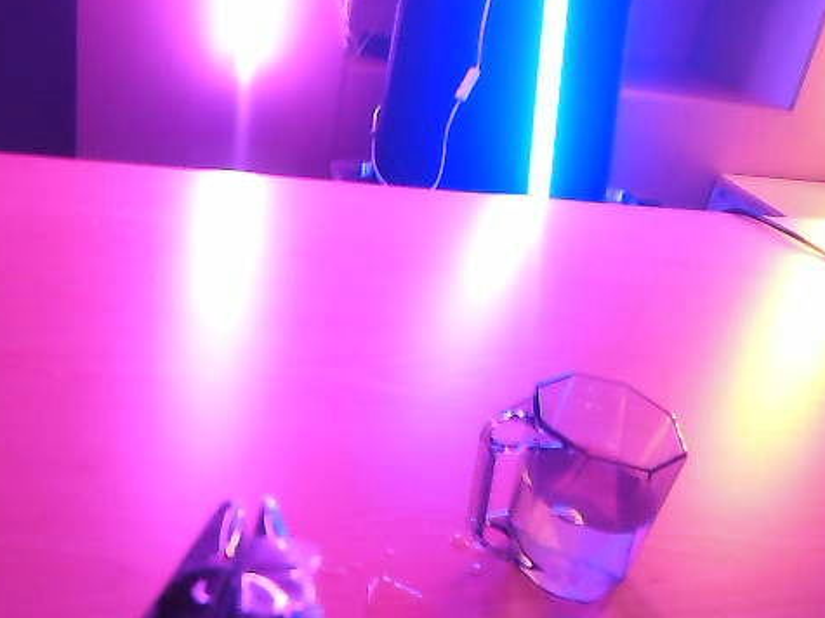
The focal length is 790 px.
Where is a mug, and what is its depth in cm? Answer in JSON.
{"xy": [587, 493], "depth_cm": 40.2}
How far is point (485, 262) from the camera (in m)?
0.836
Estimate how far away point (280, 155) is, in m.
1.647
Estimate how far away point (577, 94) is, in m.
1.502
